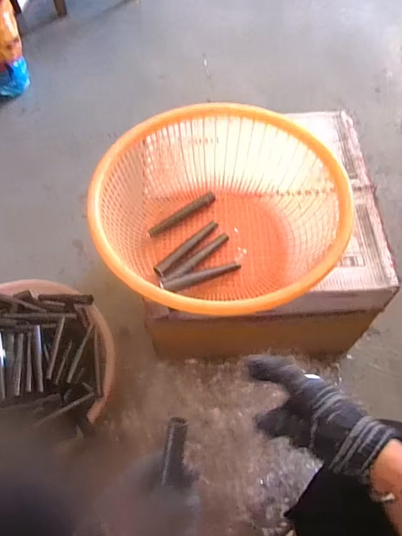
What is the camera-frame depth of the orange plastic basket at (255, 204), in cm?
69.5
